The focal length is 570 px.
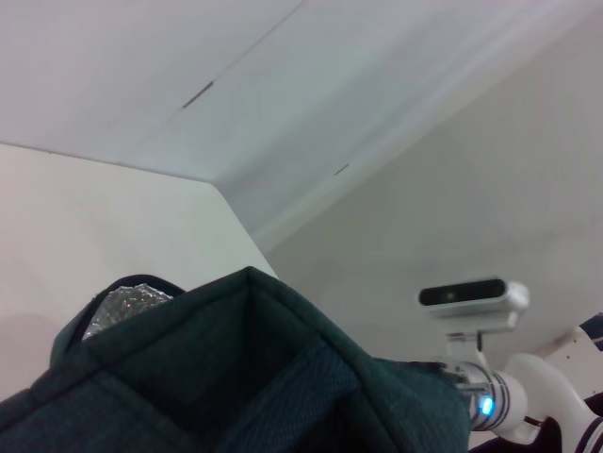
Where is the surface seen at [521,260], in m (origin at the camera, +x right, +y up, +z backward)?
(0.565, -0.078, -1.448)

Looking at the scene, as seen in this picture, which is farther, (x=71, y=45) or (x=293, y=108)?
(x=293, y=108)

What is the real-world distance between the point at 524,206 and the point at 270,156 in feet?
2.584

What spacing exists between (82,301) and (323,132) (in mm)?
591

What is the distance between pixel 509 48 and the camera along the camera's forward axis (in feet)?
3.815

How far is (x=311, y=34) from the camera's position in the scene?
0.631m

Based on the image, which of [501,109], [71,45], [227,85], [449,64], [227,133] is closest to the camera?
[71,45]

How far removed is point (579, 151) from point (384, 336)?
25.87 inches

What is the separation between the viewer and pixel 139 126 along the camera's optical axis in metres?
0.604

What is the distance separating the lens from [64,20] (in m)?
0.406

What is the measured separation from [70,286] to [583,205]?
129.0 centimetres

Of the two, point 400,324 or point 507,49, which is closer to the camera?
point 507,49

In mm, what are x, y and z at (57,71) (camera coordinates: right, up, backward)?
(-185, 123, -452)

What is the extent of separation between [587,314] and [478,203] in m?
0.393

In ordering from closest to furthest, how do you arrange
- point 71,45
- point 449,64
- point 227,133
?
point 71,45
point 227,133
point 449,64

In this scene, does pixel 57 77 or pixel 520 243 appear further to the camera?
pixel 520 243

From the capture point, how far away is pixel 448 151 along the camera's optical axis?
56.67 inches

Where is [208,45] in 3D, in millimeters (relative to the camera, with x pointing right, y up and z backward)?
(-81, 171, -538)

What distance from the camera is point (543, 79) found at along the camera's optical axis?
1.381 m

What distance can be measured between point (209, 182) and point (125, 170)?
8.68 inches

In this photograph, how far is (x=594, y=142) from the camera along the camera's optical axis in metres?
1.376

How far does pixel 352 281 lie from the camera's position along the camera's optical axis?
59.55 inches

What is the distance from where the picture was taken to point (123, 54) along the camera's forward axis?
1.570ft
